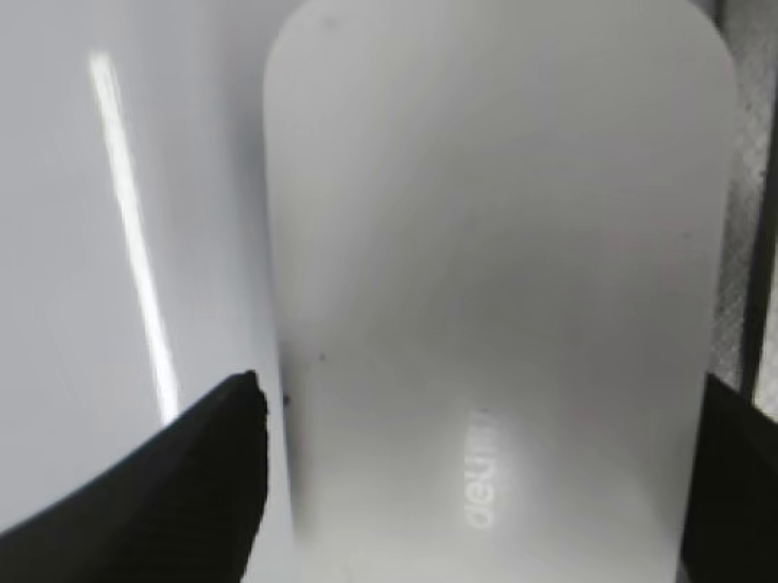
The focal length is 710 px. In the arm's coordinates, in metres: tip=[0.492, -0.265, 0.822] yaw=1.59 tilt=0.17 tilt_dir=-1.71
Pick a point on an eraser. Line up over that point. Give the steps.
Eraser: pixel (495, 306)
Going straight down, the gripper lands at: (460, 415)
Gap right in the image ~ 0.008 m
Gap up in the image ~ 0.028 m
Image right, in the arm's axes = (cos(yaw), sin(yaw)) = (cos(1.59), sin(1.59)) = (-0.019, 1.000)
Image up, in the arm's axes = (-sin(yaw), cos(yaw)) = (-1.000, -0.019)
Move = gap right * image right + gap up * image up = 0.008 * (-0.019, 1.000) + 0.028 * (-1.000, -0.019) = (-0.028, 0.007) m
Goal = tip + move = (0.492, -0.265) + (-0.028, 0.007) = (0.464, -0.258) m
Length of the move = sqrt((-0.028)**2 + 0.007**2) = 0.029 m
Lined up to begin with (within 0.02 m)? 0.029 >= 0.02, so no
